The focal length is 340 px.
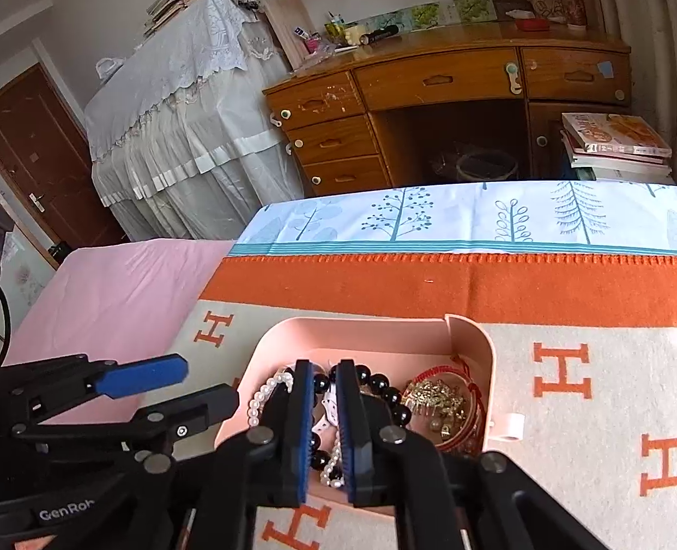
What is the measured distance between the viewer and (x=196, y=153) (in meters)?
1.203

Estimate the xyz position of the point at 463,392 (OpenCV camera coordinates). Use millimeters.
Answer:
(85, 78, 203)

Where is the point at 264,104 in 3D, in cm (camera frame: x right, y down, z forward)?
(-28.0, -66.3, 115.4)

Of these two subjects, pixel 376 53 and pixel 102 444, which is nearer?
pixel 102 444

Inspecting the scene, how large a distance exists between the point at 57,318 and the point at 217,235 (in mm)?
862

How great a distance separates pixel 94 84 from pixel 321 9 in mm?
2106

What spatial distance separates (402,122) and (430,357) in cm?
111.6

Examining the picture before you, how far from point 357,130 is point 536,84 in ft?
1.959

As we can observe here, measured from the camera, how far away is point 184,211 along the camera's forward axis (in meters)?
1.474

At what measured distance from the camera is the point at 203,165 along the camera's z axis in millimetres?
1234

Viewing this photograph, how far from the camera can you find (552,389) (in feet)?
0.618

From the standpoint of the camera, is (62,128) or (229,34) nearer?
(229,34)

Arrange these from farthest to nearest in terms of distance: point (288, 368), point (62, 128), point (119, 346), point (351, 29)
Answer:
point (62, 128), point (351, 29), point (119, 346), point (288, 368)

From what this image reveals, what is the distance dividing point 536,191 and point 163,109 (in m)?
1.464

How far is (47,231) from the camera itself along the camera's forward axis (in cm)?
211.0

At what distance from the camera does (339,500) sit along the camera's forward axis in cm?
19.0

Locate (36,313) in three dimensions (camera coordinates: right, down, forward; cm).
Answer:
(-148.1, 17.9, 113.1)

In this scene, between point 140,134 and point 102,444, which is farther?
point 140,134

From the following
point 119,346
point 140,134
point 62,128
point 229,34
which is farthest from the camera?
point 62,128

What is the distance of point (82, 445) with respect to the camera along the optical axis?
84mm

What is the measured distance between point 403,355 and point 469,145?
1.222 metres

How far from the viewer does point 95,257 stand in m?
1.133

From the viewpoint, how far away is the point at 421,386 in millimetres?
220
